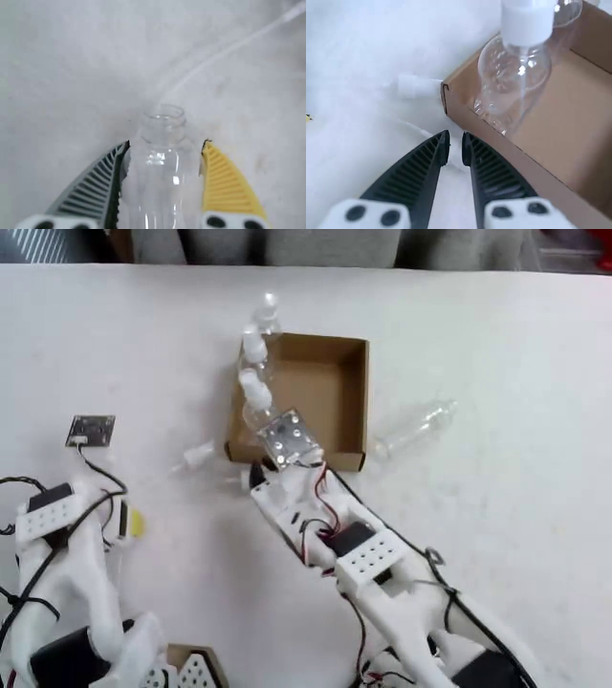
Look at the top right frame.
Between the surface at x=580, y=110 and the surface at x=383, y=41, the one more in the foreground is the surface at x=580, y=110.
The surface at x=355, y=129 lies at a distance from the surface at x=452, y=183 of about one hundred three millimetres.
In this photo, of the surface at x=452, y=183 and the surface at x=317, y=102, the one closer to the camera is the surface at x=452, y=183.
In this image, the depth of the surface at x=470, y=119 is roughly one hundred seventy-two millimetres.
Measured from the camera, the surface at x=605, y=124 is two hundred thirteen millimetres away.
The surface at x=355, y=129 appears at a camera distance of two hundred one millimetres.
